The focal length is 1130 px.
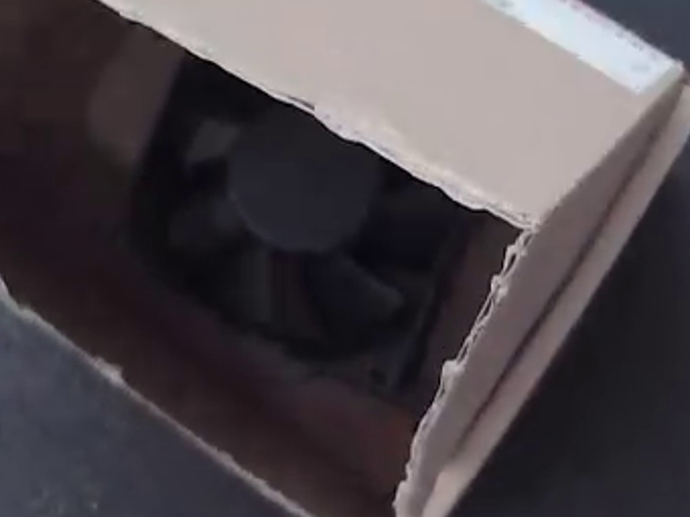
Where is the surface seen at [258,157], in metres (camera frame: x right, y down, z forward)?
(-0.024, -0.028, 0.306)

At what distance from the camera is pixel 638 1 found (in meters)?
0.325

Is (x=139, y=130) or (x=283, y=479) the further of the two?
(x=139, y=130)

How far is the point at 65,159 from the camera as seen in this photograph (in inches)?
13.56

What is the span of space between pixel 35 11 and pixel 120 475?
0.145m

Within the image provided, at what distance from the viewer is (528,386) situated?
23.8 centimetres

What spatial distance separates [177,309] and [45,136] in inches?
2.69

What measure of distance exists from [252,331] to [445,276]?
0.185 ft

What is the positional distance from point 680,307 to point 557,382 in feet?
0.142

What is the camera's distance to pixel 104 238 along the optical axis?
34.1 cm

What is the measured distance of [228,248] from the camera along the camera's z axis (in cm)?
31.1

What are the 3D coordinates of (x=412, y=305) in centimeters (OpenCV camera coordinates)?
(1.9, 1.3, 31.1)

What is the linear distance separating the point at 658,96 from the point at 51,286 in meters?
0.164

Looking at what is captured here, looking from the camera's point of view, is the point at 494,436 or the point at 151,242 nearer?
the point at 494,436

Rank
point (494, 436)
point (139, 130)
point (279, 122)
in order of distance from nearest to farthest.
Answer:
point (494, 436) < point (279, 122) < point (139, 130)

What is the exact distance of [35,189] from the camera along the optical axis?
13.33 inches

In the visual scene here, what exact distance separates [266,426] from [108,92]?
0.121m

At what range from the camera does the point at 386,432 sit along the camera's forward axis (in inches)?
12.69

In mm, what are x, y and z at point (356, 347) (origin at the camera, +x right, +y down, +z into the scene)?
(3, 25, 315)

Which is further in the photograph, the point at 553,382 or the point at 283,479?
the point at 553,382

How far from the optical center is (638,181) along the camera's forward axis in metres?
0.236

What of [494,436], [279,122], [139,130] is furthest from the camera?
[139,130]

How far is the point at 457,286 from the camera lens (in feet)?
1.058
